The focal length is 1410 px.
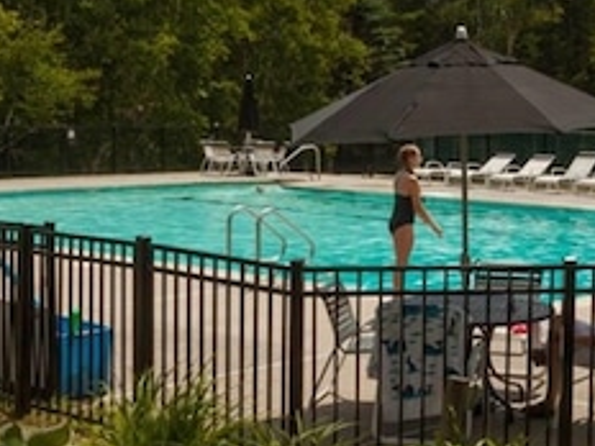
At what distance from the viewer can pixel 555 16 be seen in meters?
6.51

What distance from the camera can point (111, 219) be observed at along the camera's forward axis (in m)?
27.6

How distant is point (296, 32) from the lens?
38.6 metres

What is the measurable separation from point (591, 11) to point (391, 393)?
39.2m

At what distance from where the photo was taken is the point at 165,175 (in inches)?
1362

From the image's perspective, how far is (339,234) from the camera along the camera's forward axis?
24868mm

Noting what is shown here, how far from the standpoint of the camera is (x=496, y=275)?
820 cm

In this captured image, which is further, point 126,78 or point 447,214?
point 126,78

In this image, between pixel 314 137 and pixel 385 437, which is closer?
pixel 385 437

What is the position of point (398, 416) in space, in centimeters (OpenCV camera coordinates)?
(54, 103, 746)

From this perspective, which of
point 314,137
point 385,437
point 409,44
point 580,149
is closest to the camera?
point 385,437

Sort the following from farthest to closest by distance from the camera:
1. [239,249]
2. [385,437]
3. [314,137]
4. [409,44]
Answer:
[409,44] > [239,249] > [314,137] > [385,437]

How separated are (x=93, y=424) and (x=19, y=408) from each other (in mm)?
1305

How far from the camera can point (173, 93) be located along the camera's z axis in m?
37.4

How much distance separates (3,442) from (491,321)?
11.8ft

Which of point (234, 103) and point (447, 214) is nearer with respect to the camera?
point (447, 214)

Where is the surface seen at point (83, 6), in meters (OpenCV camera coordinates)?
(-5.20, -5.32, 35.74)

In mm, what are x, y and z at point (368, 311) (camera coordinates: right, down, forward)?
(607, 761, 12160)

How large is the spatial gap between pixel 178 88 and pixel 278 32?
3.32 meters

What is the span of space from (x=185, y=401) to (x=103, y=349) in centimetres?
401

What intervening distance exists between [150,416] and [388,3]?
39633mm

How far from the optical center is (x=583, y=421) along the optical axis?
27.9 feet

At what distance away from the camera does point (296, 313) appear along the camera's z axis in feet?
23.2
